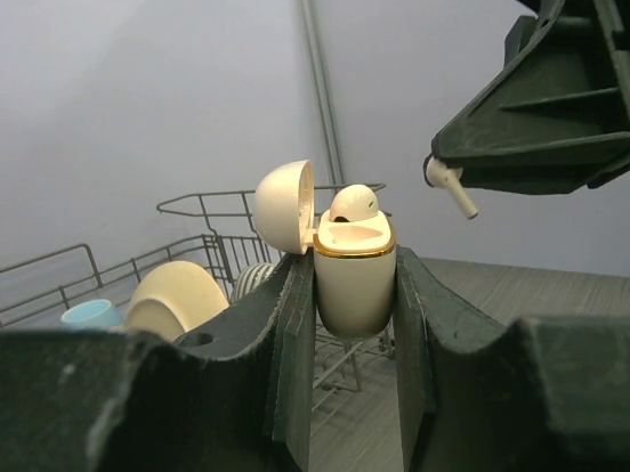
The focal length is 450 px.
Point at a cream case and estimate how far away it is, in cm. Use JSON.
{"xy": [350, 241], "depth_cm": 11.6}
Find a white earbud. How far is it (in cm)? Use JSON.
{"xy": [356, 203], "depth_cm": 12.6}
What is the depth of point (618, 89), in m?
0.18
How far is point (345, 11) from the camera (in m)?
0.93
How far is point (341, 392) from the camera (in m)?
0.55
